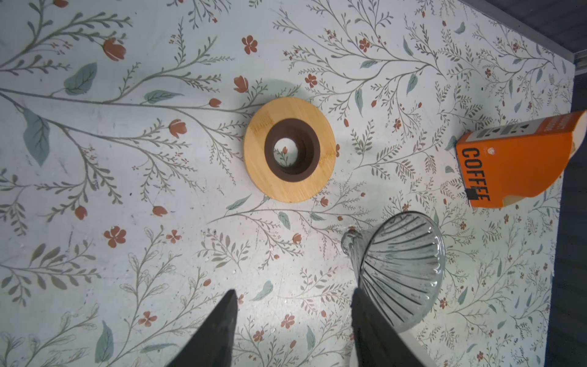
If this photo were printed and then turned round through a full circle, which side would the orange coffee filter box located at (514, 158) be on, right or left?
Right.

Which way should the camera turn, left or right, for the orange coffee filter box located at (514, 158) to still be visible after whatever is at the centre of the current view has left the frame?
Right.

